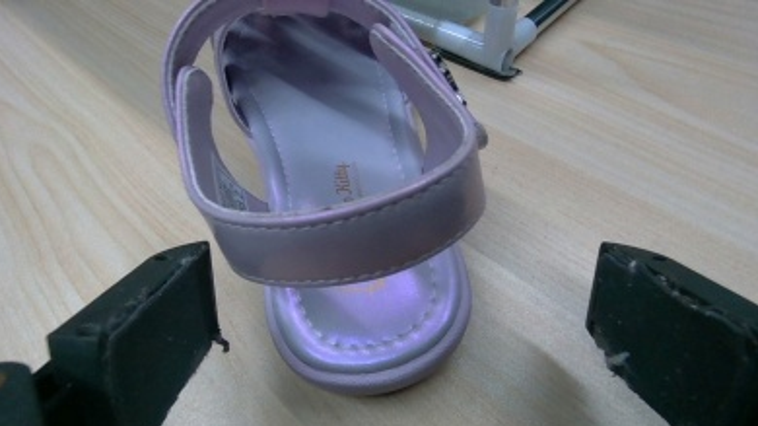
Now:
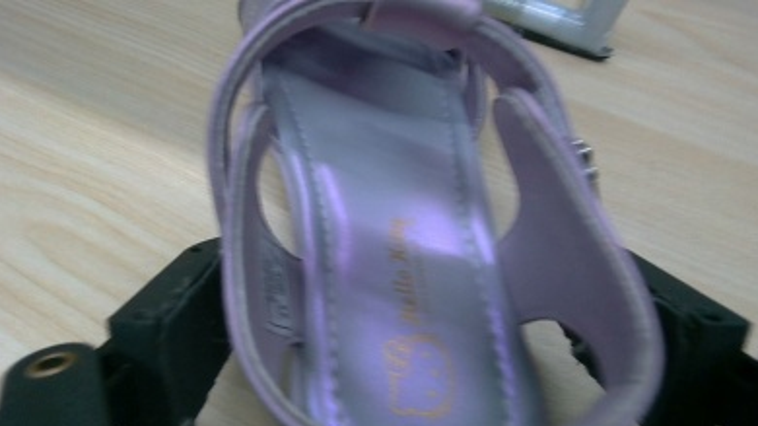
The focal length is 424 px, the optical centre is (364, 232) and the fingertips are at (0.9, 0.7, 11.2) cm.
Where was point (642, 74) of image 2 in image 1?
[542, 95]
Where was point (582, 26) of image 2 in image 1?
[482, 45]
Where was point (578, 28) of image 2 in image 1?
[479, 47]
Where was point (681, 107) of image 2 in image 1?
[564, 127]
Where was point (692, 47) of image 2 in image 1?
[617, 76]
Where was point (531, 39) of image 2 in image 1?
[447, 59]
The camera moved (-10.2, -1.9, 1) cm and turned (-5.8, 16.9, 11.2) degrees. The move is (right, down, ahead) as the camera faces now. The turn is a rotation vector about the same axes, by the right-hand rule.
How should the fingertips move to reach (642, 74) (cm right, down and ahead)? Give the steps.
Match in image 1: (542, 95)
Lens distortion: small
Corrected for the turn = (542, 95) rotated by (5.8, -16.9, -11.2) degrees = (380, 37)
Shift in x = 380 - 642 = -262 px
Pixels from centre = 380 - 364 = 16 px
Depth = (focal length * move right - pixels from centre * move ahead) / shift = (424 * (-10.2) - 16 * 1) / (-262) = (-4324.8 - 16) / (-262) = -4340.8 / (-262) = 16.6 cm
Right of the camera: about 11.0 cm
Down from the camera: about -6.3 cm
From the fingertips = (right, down, depth) - fingertips = (11.0, -6.3, 16.6) - (0.9, 0.7, 11.2) = (10.1, -7.0, 5.4) cm
Is that point where the fingertips would close? no
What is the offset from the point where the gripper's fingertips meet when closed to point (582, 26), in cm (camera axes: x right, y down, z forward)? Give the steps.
Match in image 1: (482, 45)
Lens distortion: small
Corrected for the turn = (482, 45) rotated by (5.8, -16.9, -11.2) degrees = (314, -11)
Shift in x = 314 - 582 = -268 px
Pixels from centre = 314 - 364 = -50 px
Depth = (focal length * move right - pixels from centre * move ahead) / shift = (424 * (-10.2) - (-50) * 1) / (-268) = (-4324.8 - (-50)) / (-268) = -4274.8 / (-268) = 16.0 cm
Right of the camera = (x - centre x) * depth / focal length = (582 - 364) * 16.0 / 424 = 8.2 cm
Down from the camera = (y - centre y) * depth / focal length = (26 - 232) * 16.0 / 424 = -7.8 cm
From the fingertips = (right, down, depth) - fingertips = (8.2, -7.8, 16.0) - (0.9, 0.7, 11.2) = (7.3, -8.5, 4.8) cm
Is that point where the fingertips would close? no
